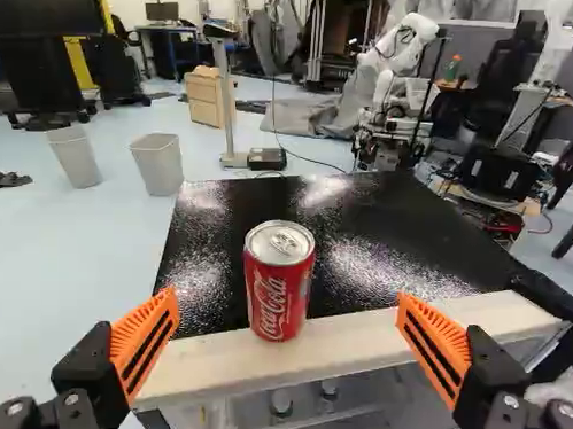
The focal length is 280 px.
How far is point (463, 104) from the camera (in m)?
2.341
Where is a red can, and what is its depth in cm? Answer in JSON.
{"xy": [278, 246], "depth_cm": 21.2}
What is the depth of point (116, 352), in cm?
12.2
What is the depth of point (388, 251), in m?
0.372
